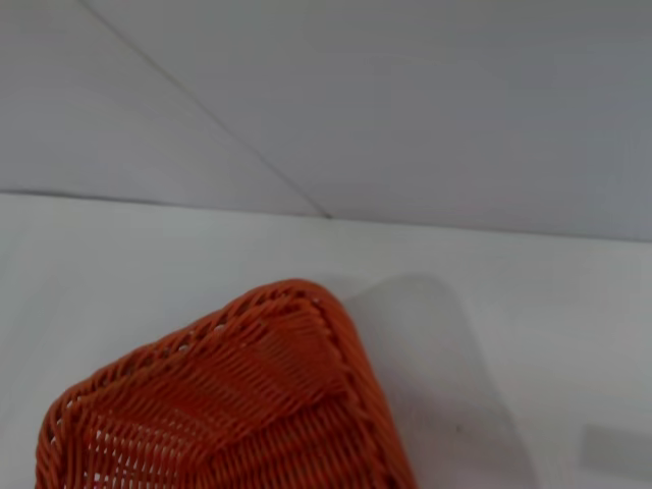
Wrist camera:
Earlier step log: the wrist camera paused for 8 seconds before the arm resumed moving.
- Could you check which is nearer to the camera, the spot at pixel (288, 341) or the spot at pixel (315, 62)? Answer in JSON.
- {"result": "spot at pixel (315, 62)"}
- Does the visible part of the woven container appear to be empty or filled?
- Empty
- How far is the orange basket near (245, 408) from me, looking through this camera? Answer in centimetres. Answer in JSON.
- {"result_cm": 36.9}
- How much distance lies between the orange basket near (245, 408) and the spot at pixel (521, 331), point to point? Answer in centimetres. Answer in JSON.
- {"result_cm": 16.6}
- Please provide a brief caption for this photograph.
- Woven basket on a white surface
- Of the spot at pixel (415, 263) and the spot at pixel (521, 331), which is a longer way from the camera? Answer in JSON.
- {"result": "spot at pixel (415, 263)"}
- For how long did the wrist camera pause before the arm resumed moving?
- The wrist camera paused for 8 seconds.
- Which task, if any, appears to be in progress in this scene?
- Unclear; possibly approaching a basket
